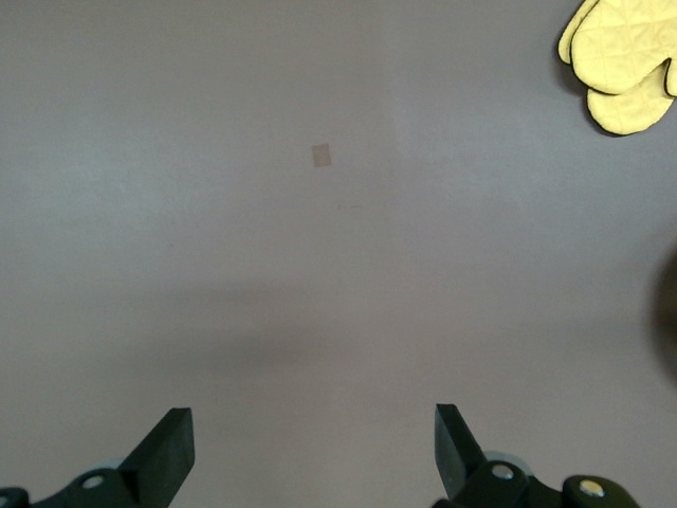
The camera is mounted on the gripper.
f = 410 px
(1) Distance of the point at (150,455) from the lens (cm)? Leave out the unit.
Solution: 11.8
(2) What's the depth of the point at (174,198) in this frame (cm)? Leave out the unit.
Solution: 58.8
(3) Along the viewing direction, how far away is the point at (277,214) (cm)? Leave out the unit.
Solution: 57.8
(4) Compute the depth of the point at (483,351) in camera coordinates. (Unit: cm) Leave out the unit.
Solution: 57.9
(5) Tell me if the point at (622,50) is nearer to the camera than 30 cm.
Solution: nope
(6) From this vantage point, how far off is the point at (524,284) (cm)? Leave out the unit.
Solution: 56.4
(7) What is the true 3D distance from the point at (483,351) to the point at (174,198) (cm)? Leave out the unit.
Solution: 49.4
